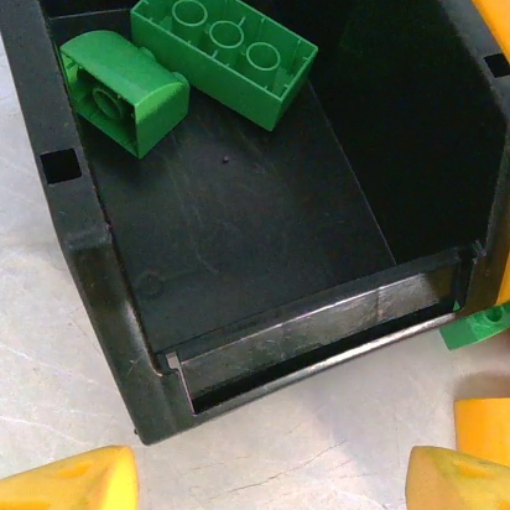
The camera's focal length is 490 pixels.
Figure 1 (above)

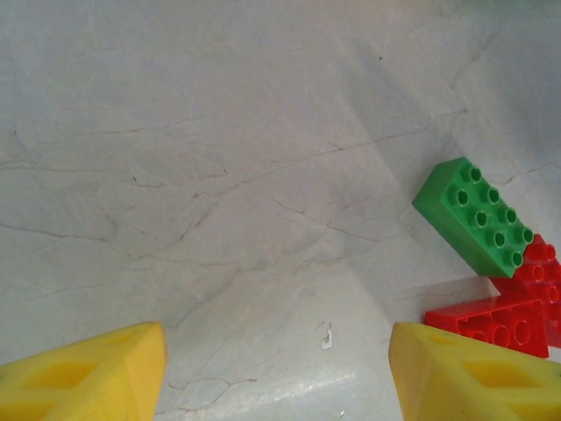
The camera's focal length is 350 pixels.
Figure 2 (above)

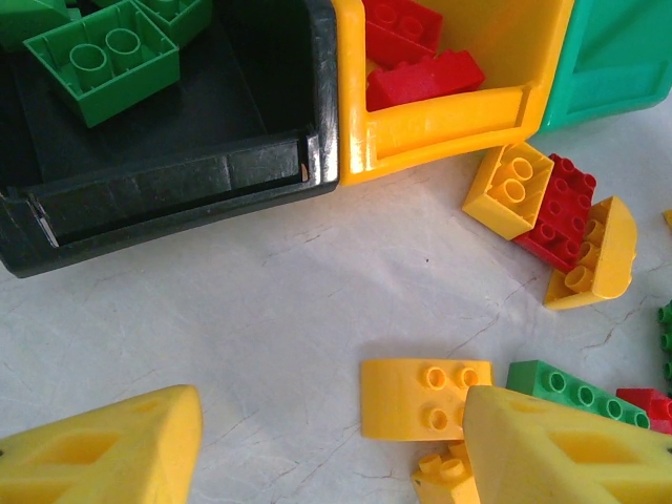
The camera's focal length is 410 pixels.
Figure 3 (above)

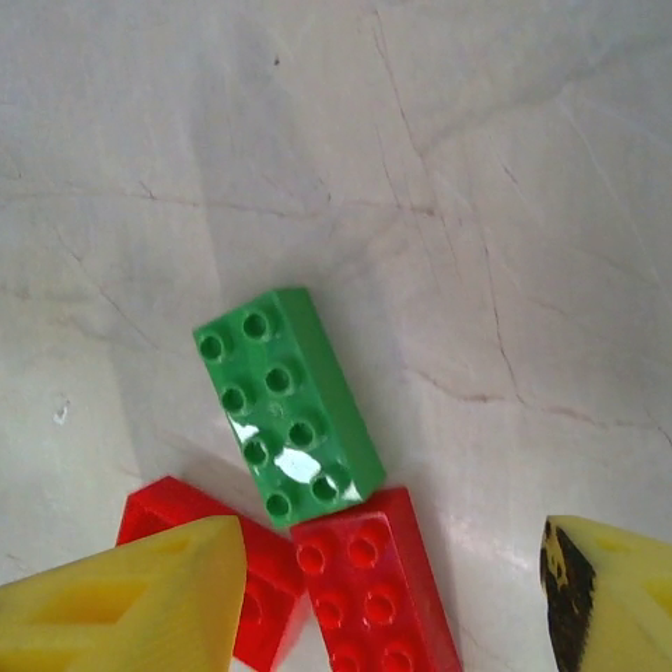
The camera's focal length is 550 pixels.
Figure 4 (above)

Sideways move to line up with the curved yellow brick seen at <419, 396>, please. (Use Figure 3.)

3.5 cm to the right

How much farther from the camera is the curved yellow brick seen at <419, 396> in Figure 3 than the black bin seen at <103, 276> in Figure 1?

7.0 cm

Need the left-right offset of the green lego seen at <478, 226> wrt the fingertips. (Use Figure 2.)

10.1 cm to the right

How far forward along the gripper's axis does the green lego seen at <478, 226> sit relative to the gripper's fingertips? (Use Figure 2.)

approx. 8.3 cm

